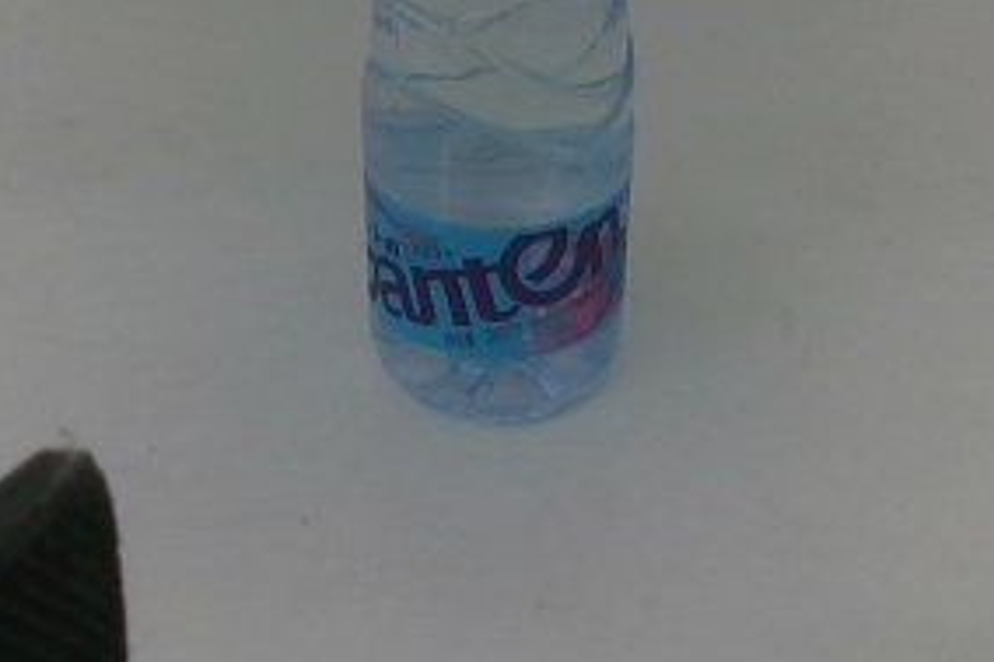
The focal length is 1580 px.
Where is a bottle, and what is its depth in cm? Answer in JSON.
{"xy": [495, 113], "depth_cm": 34.7}
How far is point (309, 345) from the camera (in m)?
0.418
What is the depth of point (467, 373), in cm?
38.0
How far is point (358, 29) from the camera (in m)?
0.592
